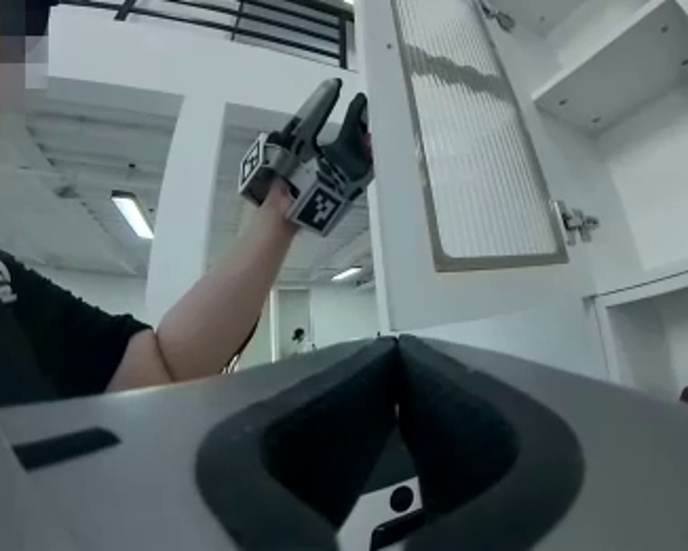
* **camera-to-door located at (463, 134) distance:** 0.34 metres
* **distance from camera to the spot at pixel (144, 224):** 3.03 metres
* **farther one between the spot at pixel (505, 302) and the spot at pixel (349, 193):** the spot at pixel (349, 193)
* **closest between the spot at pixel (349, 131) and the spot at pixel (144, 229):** the spot at pixel (349, 131)
